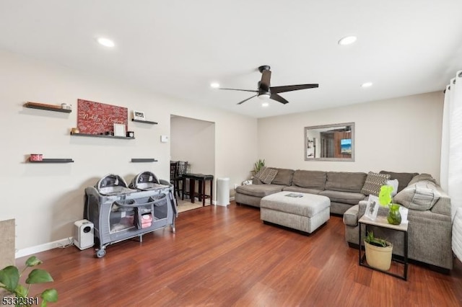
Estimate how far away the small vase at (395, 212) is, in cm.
224.6
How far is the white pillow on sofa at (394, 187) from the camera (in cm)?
380.7
